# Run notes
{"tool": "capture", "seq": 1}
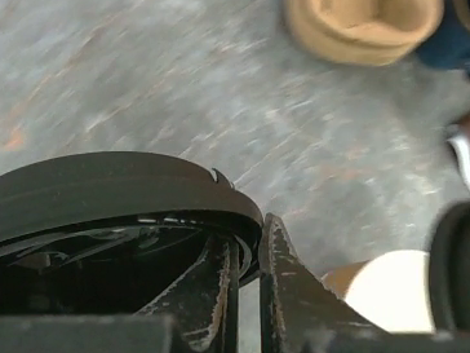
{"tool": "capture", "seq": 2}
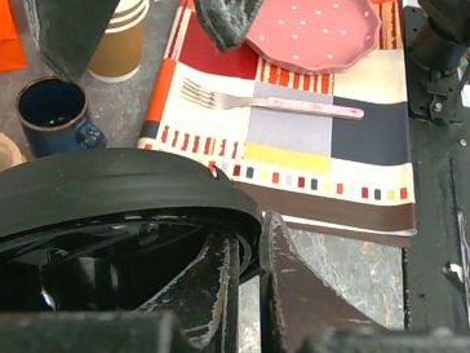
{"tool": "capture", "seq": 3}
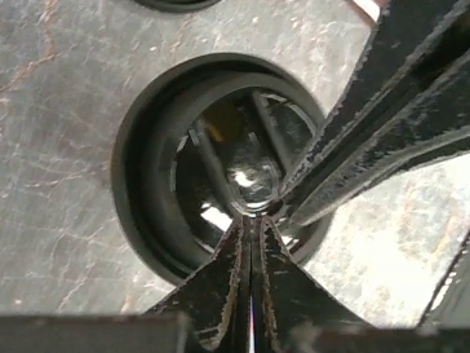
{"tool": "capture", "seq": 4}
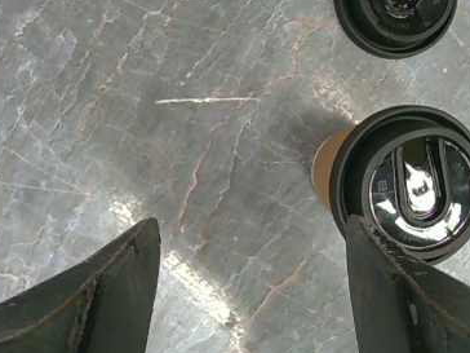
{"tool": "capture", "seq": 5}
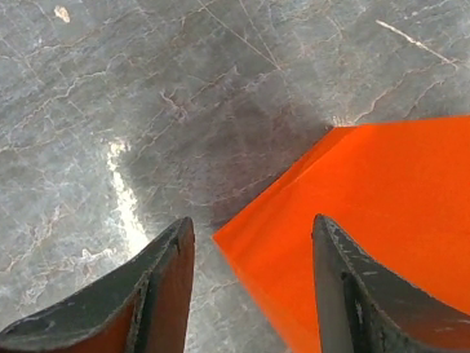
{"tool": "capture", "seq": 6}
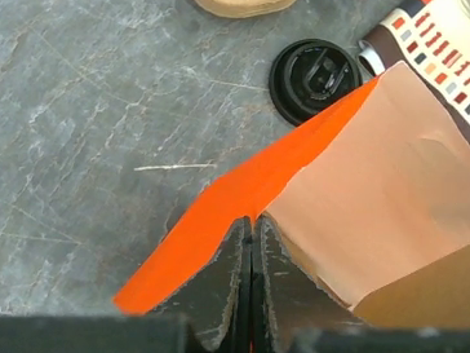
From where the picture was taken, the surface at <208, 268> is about 4.1 in away.
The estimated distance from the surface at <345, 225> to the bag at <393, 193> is 0.8 in.
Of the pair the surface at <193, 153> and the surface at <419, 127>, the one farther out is the surface at <193, 153>.
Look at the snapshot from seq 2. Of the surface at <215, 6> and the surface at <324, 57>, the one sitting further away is the surface at <324, 57>.
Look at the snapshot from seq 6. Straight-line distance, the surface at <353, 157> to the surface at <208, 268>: 2.7 in.
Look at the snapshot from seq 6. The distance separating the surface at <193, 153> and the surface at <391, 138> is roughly 11.8 in.
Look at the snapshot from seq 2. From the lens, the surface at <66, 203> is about 3.8 in away.
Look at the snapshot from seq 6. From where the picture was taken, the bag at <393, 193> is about 6.1 in away.
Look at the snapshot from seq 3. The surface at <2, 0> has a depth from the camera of 9.4 in.
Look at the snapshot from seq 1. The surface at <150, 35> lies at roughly 15.6 in from the camera.
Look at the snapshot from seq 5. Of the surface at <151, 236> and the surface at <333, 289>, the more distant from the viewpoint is the surface at <151, 236>.
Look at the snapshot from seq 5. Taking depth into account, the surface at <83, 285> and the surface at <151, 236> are 2.1 in apart.
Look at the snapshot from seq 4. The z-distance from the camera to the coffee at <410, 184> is 10.1 in.
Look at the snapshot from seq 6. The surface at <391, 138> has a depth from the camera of 6.2 in.
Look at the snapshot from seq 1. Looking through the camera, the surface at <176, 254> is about 5.9 in away.
